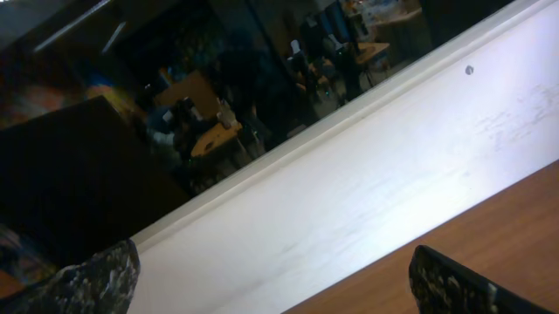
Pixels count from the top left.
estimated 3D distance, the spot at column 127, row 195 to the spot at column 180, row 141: 145 cm.
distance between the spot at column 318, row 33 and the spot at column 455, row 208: 196 cm.
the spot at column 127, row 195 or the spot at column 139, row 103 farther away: The spot at column 139, row 103.
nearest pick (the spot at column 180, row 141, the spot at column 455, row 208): The spot at column 455, row 208.
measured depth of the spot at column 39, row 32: 211 cm.
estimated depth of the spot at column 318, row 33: 230 cm.
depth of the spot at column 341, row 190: 65 cm.
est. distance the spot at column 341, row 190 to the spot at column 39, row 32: 264 cm.
